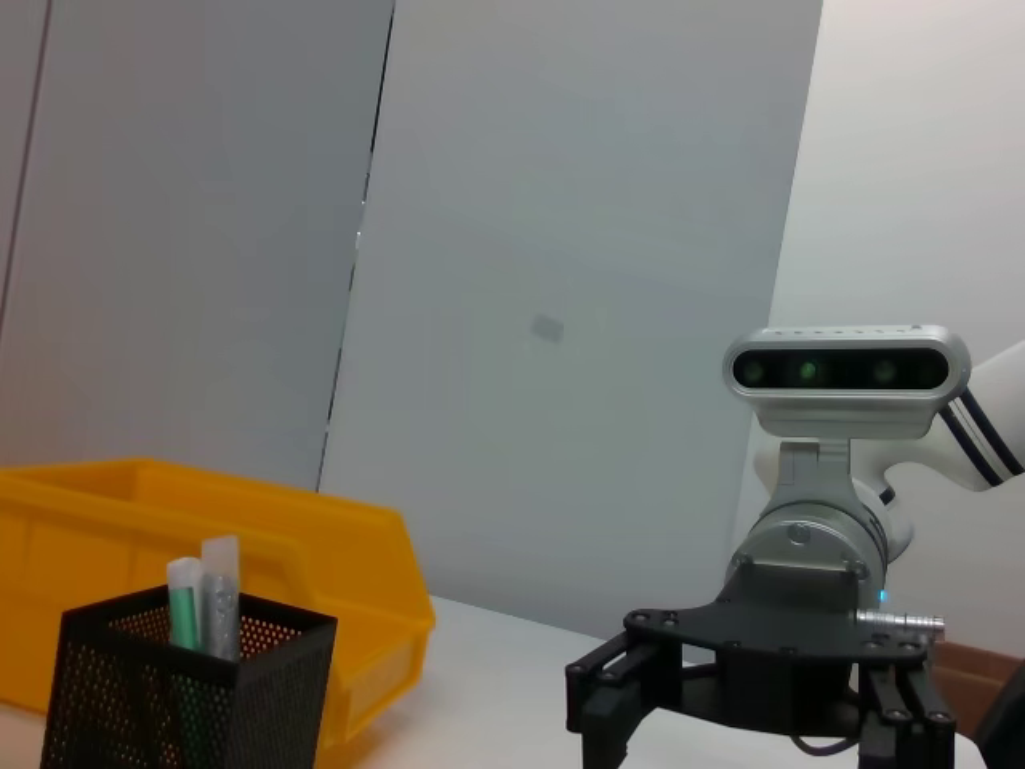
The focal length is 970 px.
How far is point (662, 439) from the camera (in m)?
0.925
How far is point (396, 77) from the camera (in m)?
0.955
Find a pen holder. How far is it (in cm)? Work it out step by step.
Location: (136, 700)
Opposite edges: (55, 677), (327, 677)
Apparent span = 327 - 55 = 272 px
Physical span ≈ 9.6 cm
Distance from the camera = focal length · physical span / apparent span = 970 · 9.6 / 272 = 34.2 cm
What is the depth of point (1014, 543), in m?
2.740
